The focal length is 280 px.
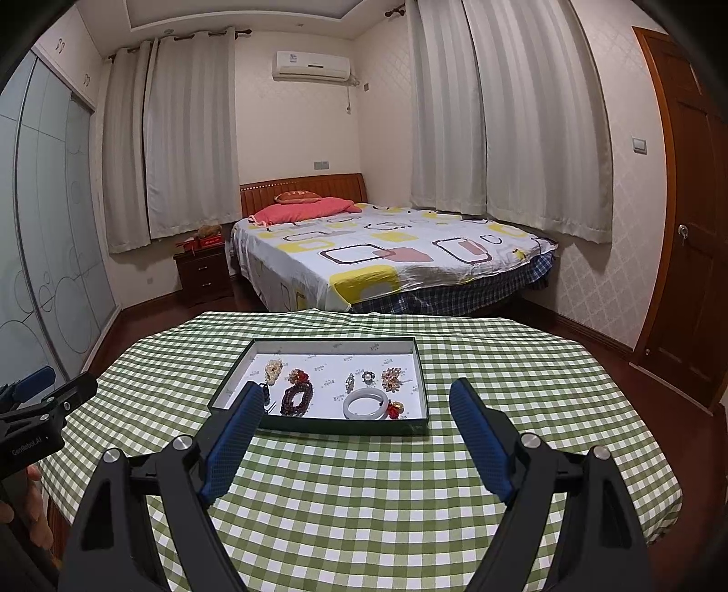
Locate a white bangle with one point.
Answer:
(365, 403)

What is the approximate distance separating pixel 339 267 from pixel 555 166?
139.5cm

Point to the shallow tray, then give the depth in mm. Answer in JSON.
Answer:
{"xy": [319, 421], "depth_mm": 354}

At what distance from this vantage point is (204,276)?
6.950 feet

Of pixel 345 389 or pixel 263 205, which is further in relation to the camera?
pixel 263 205

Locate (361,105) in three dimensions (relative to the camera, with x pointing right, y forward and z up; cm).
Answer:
(8.8, 250.4, 232.0)

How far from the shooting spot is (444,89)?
1.510m

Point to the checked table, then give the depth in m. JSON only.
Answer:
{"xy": [364, 501], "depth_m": 0.269}

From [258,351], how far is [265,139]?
2588 mm

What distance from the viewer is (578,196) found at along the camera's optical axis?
1058mm

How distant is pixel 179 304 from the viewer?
2.160 meters

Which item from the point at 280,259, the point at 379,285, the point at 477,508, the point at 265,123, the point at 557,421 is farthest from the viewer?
the point at 265,123

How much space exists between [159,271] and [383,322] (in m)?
2.462

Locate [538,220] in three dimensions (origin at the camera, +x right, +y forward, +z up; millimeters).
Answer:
(1087, 1318, 546)

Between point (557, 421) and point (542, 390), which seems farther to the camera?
point (542, 390)

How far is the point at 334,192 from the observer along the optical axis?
279.8 centimetres

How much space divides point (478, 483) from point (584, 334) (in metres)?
1.642

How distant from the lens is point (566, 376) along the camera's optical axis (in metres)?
0.412

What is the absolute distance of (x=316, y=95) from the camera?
233.0 centimetres

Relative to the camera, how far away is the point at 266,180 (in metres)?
2.462
